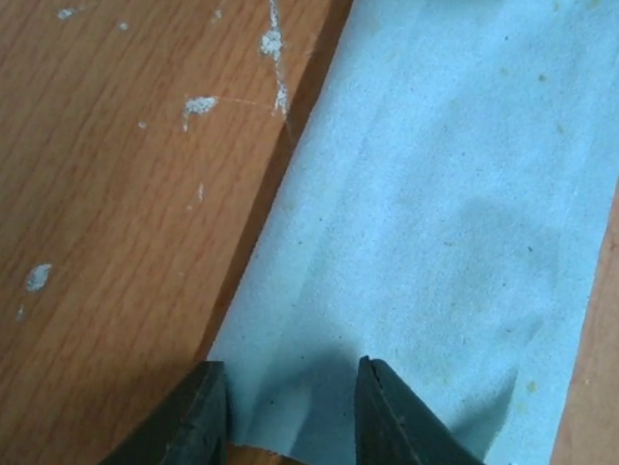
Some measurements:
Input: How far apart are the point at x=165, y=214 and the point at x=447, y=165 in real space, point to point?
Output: around 62 mm
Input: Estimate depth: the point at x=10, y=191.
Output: around 97 mm
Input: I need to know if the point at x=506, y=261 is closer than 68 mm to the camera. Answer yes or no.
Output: no
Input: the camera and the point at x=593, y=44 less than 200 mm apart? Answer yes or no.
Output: yes
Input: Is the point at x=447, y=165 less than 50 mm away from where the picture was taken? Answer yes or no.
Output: no
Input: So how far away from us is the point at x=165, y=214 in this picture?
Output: around 100 mm
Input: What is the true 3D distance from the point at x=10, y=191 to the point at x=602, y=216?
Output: around 128 mm
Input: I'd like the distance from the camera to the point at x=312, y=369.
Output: around 99 mm
